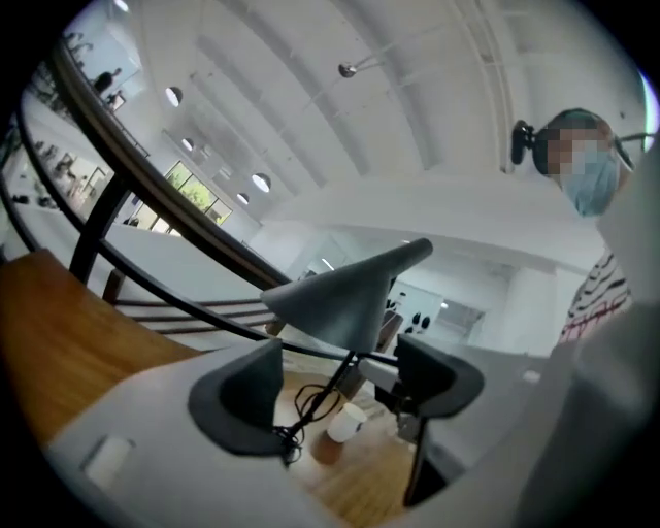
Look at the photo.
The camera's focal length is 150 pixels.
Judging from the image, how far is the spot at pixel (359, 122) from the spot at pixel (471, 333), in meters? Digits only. 4.76
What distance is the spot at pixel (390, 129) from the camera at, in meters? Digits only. 2.16
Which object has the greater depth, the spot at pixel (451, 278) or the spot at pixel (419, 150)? spot at pixel (451, 278)
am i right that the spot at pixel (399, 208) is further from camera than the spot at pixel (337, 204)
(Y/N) N
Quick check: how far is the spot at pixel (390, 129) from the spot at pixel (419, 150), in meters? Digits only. 0.64
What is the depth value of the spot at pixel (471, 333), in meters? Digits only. 2.44
